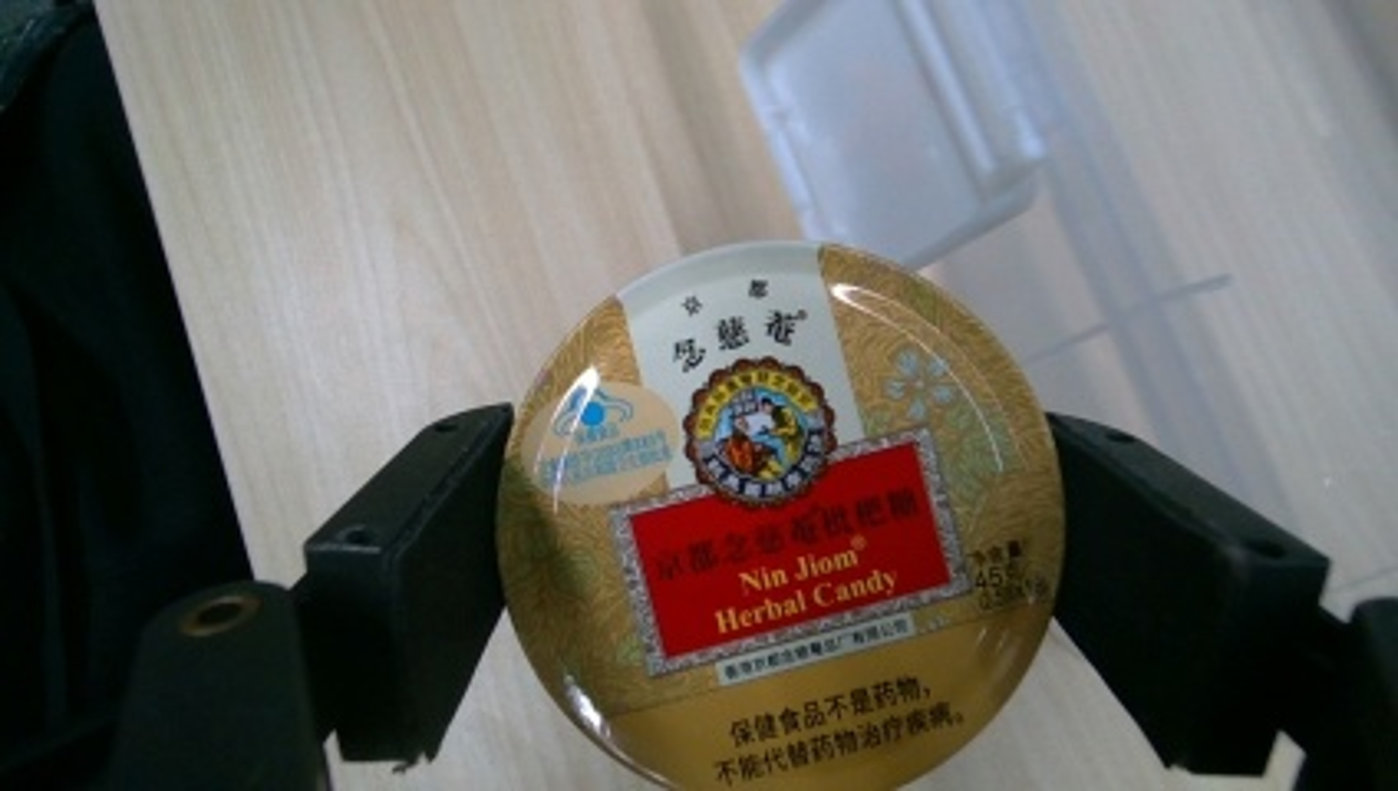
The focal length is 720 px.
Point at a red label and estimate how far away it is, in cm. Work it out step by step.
Position in the image: (753, 571)
Edges: (651, 589), (935, 515)
Apparent span = √((935 − 651)² + (589 − 515)²) = 293 px
Actual span ≈ 3.1 cm
Depth = focal length × actual span / apparent span = 720 × 3.1 / 293 = 7.6 cm
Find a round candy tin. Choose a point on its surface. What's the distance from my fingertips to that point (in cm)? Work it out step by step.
Where the fingertips would meet: pixel (754, 436), depth ≈ 11.2 cm
Round candy tin: pixel (779, 538), depth ≈ 7.6 cm
Ahead = object depth − fingertip depth = 7.6 − 11.2 = -3.6 cm
Right of the fingertips ≈ 0.0 cm
Down from the fingertips ≈ 0.9 cm
Straight-line distance = √(ahead² + right² + down²) = √((-3.6)² + 0.0² + 0.9²) = 3.7 cm
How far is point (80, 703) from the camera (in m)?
0.240
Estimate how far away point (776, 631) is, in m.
0.075
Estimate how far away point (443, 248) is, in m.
0.217
